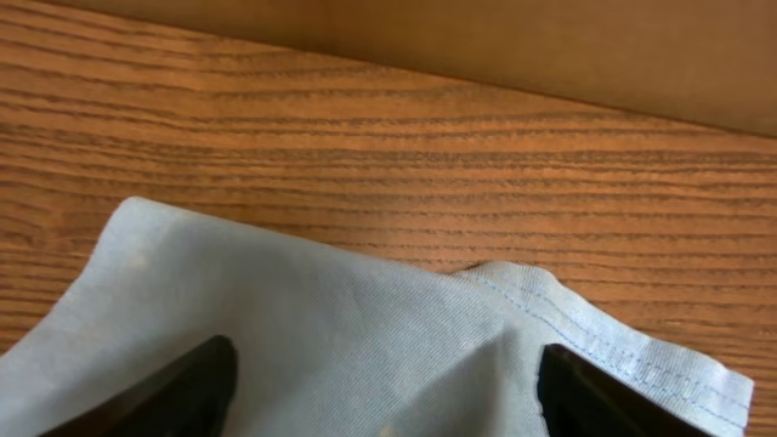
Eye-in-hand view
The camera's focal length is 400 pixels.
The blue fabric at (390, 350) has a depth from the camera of 12 cm.
